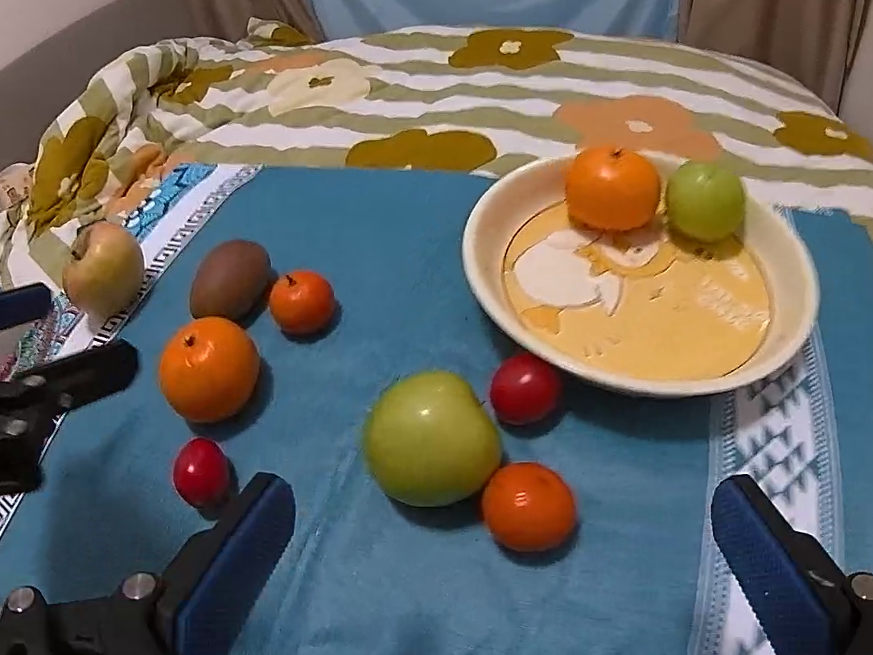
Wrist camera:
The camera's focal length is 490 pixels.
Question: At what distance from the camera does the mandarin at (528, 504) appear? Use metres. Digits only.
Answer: 0.174

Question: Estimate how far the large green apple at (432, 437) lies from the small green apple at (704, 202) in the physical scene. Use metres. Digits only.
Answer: 0.207

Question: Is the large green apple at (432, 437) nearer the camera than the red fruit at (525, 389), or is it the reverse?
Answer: large green apple

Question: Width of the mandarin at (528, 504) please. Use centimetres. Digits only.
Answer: 3.6

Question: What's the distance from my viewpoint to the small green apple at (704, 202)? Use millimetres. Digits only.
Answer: 267

